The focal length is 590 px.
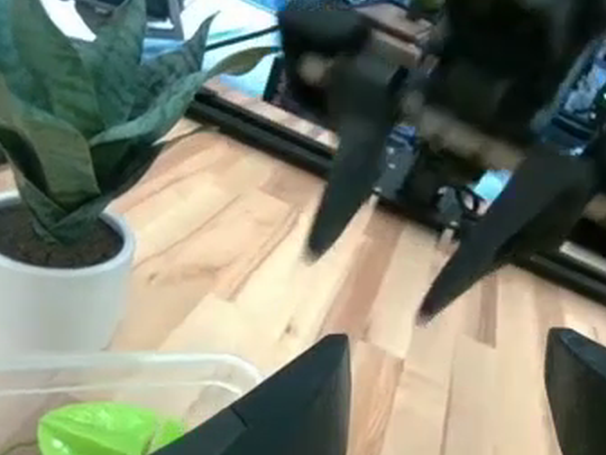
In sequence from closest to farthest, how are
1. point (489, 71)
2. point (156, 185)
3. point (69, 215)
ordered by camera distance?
point (489, 71), point (69, 215), point (156, 185)

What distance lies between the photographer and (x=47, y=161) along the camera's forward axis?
324 mm

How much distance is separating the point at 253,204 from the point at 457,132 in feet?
1.423

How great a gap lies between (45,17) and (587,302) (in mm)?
681

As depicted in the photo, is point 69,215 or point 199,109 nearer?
point 69,215

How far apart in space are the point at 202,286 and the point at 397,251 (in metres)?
0.255

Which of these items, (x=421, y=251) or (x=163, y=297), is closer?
(x=163, y=297)

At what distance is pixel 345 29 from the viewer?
0.805 ft

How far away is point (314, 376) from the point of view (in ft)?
0.278

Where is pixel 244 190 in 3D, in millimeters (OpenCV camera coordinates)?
(-63, -41, 681)

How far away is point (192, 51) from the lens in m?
0.373

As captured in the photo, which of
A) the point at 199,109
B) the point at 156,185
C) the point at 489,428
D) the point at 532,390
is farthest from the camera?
the point at 199,109

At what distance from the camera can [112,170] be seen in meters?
0.341

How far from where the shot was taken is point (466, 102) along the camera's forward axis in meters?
0.237

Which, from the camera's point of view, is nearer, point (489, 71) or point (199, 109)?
point (489, 71)

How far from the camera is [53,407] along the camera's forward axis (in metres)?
0.308

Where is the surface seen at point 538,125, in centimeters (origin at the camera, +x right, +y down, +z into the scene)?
(9.5, -4.1, 22.6)

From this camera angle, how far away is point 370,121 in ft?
0.776

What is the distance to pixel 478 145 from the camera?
0.239m

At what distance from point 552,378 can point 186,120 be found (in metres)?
0.753

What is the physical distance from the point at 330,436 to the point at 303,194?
0.643 m

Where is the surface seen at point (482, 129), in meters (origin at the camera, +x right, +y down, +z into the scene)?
(0.075, -0.041, 0.236)
